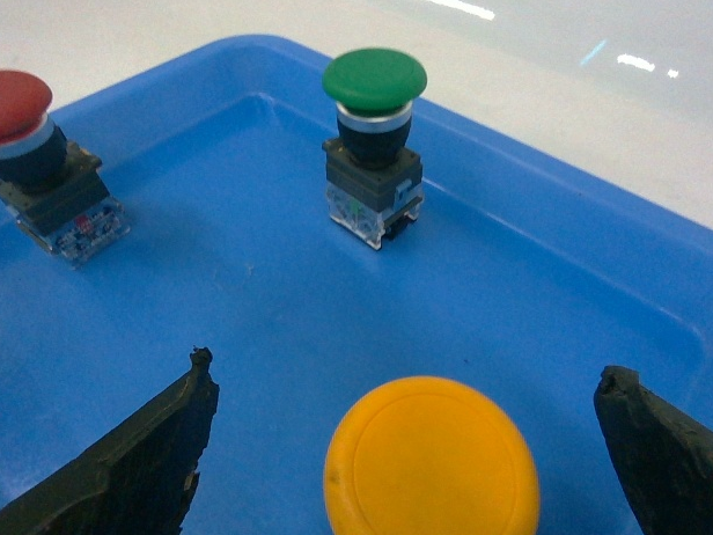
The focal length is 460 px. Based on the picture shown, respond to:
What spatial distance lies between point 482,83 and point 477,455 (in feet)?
0.950

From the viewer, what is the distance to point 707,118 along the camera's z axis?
0.285m

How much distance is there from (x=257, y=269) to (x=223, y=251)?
20mm

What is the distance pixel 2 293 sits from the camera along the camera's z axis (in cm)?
20.1

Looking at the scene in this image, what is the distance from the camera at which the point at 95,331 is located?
188 mm

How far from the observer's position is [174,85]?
26.7cm

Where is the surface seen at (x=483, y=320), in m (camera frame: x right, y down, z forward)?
(0.052, 0.022, 0.189)

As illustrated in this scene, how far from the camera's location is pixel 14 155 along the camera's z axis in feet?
0.551

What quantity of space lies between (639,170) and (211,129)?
24.7 centimetres

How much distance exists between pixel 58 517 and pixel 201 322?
0.440 ft

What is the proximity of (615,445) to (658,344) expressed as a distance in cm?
11.1

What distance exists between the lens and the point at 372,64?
0.171m

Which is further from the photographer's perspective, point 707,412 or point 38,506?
point 707,412

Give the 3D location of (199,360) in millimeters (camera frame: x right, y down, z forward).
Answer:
(-33, 20, 96)

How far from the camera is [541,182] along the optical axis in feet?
0.669

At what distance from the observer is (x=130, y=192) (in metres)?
0.243

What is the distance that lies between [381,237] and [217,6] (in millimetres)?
309

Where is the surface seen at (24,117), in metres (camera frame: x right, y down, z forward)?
(-0.115, -0.052, 0.161)

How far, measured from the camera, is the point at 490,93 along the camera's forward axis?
30.8 centimetres

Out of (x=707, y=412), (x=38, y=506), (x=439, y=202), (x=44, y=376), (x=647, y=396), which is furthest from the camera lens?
(x=439, y=202)

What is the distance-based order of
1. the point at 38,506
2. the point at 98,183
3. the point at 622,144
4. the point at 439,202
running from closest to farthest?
the point at 38,506, the point at 98,183, the point at 439,202, the point at 622,144

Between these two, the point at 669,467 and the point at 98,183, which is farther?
the point at 98,183

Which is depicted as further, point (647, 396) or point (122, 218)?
point (122, 218)
